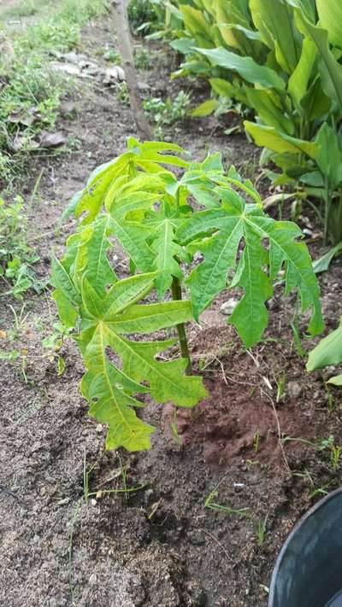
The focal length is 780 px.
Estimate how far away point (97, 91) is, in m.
2.74
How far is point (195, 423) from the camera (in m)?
1.50
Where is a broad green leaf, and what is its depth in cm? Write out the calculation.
Pixel: (133, 359)
Edges: (126, 279), (137, 450)
Span in the image = sqrt((137 - 126)**2 + (450 - 279)**2) = 171 px
Physical span ~ 25.3 cm
Distance = focal length * physical span / span in the image = 780 * 25.3 / 171 = 115.4 cm
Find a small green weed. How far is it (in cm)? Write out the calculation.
Pixel: (167, 111)
Edges: (152, 119), (190, 98)
Span in the image = sqrt((190 - 152)**2 + (119 - 98)**2) = 43 px
Physical span ~ 14.5 cm
Distance = focal length * physical span / span in the image = 780 * 14.5 / 43 = 263.0 cm
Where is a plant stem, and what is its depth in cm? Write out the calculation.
Pixel: (181, 326)
Edges: (173, 276), (188, 374)
Span in the image = sqrt((188 - 173)**2 + (374 - 276)**2) = 99 px
Physical span ~ 16.7 cm
Distance = focal length * physical span / span in the image = 780 * 16.7 / 99 = 131.6 cm
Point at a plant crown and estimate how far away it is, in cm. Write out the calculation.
Pixel: (160, 268)
Edges: (91, 414), (221, 163)
Span in the image = sqrt((221 - 91)**2 + (414 - 163)**2) = 283 px
Physical span ~ 41.5 cm
Distance = focal length * physical span / span in the image = 780 * 41.5 / 283 = 114.4 cm
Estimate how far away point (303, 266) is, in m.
1.14
